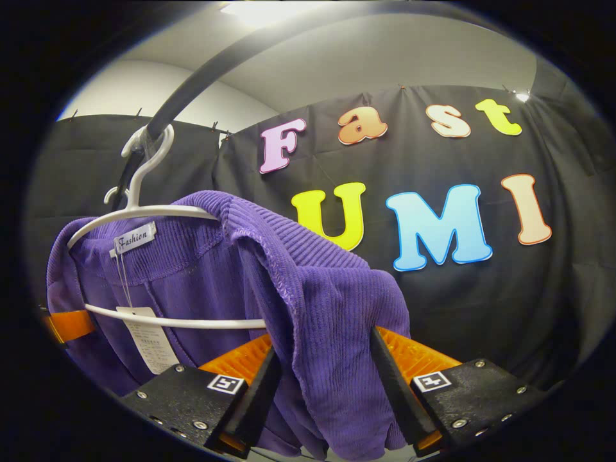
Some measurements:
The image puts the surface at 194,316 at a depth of 15.3 cm.
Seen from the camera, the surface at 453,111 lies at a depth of 60.1 cm.
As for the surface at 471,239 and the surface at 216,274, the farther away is the surface at 471,239.
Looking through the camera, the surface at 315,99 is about 244.3 cm away.
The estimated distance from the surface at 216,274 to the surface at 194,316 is 5.9 cm.
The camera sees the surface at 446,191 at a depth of 60.9 cm.
